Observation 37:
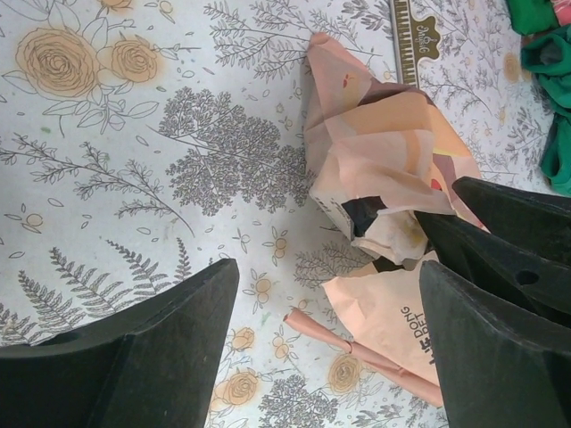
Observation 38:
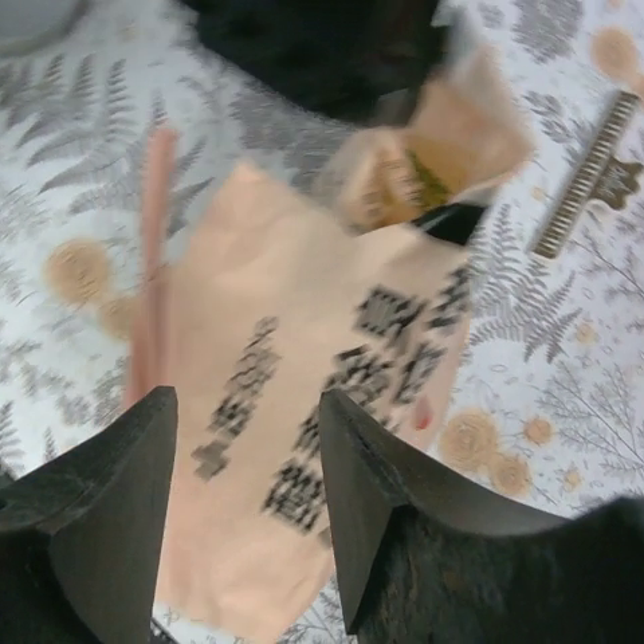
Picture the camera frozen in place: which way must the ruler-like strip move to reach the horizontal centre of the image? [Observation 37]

left

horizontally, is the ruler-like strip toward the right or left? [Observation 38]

right

